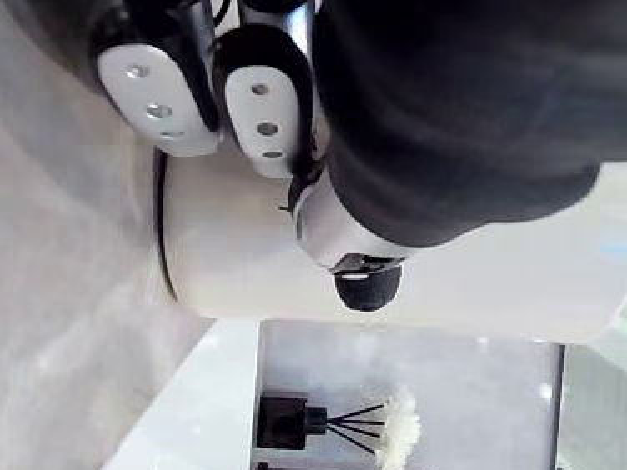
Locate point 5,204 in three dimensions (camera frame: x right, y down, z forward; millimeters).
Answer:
(-49, -5, 86)

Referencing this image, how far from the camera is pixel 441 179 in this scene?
68mm

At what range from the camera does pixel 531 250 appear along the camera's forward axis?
0.471 feet

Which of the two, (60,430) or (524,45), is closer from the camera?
(524,45)

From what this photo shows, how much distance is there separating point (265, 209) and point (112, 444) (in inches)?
2.71

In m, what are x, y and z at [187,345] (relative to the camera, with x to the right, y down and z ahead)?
(-0.045, 0.040, 0.190)

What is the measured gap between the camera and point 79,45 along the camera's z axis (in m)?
0.094

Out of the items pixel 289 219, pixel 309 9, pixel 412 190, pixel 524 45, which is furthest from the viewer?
pixel 289 219

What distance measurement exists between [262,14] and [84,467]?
10.5 cm

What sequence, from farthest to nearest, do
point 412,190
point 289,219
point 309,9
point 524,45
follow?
point 289,219
point 309,9
point 412,190
point 524,45

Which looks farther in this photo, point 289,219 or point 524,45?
point 289,219

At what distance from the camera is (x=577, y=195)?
66 mm

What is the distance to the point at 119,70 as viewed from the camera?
9.2cm

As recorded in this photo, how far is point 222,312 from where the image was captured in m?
0.165

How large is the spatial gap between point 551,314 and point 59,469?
0.434ft

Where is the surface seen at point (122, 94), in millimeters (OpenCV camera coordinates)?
(-37, -28, 100)

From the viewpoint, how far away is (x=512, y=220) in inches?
2.79

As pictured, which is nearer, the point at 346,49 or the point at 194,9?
the point at 346,49

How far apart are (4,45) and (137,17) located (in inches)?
0.82

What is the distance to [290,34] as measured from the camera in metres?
0.098

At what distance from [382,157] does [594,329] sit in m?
0.119

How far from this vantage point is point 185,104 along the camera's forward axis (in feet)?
0.358
